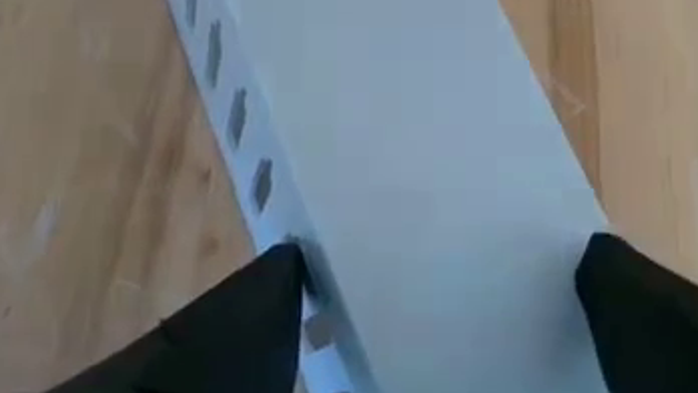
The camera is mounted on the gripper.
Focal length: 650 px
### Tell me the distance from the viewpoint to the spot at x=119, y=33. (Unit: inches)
6.0 in.

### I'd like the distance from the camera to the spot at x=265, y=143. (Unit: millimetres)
111 mm.

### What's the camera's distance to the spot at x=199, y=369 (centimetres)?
6.6 cm.

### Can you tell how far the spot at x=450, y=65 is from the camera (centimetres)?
11.2 cm.

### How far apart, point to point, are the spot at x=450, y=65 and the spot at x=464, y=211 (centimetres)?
2.7 cm.

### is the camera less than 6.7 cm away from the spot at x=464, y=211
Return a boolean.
False

